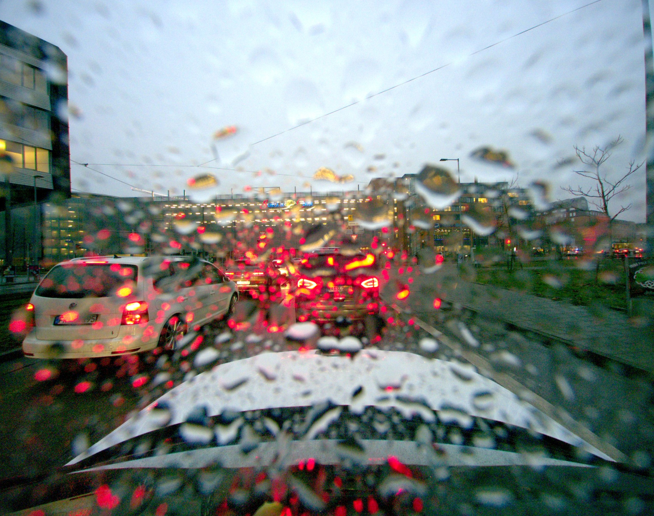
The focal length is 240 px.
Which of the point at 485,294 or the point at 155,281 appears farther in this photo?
the point at 485,294

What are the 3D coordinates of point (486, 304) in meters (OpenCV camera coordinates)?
(4.38, 1.36, 6.92)

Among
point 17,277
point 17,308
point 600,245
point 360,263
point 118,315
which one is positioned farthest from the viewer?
point 600,245

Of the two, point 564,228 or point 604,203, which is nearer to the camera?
point 604,203

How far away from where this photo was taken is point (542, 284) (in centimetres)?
930

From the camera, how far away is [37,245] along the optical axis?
20.6 metres

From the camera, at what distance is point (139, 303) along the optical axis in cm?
349

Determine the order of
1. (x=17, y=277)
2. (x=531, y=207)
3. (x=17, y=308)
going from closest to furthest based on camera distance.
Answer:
(x=17, y=308), (x=531, y=207), (x=17, y=277)

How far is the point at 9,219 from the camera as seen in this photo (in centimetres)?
1889

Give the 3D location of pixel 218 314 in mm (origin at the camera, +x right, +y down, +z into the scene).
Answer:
(-2631, 1339, 5717)

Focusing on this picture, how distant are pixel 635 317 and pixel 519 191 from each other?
12.9 meters

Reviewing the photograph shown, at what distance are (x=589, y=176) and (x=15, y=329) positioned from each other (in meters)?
16.8

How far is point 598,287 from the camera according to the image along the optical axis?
317 inches

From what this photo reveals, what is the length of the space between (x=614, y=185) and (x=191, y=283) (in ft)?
42.1

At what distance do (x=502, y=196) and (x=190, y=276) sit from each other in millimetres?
17485

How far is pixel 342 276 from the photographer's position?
4.86 meters

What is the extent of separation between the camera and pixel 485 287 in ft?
31.8

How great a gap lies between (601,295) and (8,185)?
129 ft

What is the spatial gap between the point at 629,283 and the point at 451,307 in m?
3.67

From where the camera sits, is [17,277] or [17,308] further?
[17,277]

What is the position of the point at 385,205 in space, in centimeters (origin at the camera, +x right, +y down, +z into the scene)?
(590, -548, 2660)

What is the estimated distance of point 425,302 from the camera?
26.7 feet

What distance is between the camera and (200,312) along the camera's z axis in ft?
15.6
